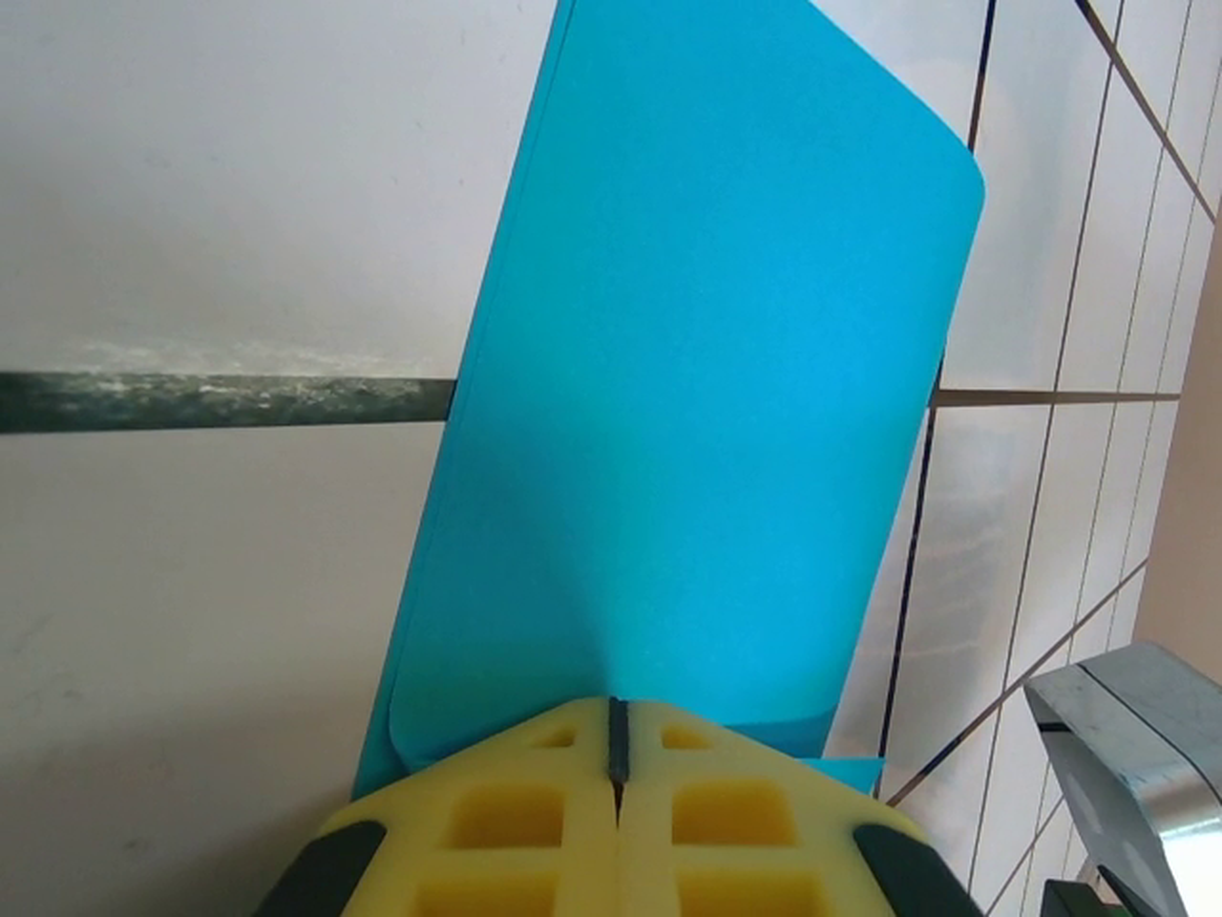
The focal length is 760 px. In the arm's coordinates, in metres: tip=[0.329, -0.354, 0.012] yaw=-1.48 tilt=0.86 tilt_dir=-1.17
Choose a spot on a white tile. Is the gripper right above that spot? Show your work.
White tile: pixel (1114, 237)
Where the gripper would land: (597, 727)
Offset right in the picture ≈ 0.253 m
Offset up in the picture ≈ 0.071 m
Picture right, in the arm's axes = (cos(yaw), sin(yaw)) = (cos(-1.48), sin(-1.48)) = (0.091, -0.996)
Picture up, in the arm's axes = (-sin(yaw), cos(yaw)) = (0.996, 0.091)
Move = offset right * picture right + offset up * picture up = 0.253 * (0.091, -0.996) + 0.071 * (0.996, 0.091) = (0.094, -0.246) m
Goal = tip + move = (0.329, -0.354) + (0.094, -0.246) = (0.423, -0.600) m
Distance to move = sqrt(0.094^2 + (-0.246)^2) = 0.263 m
Lined up (within 0.02 m)? 0.263 >= 0.02, so no
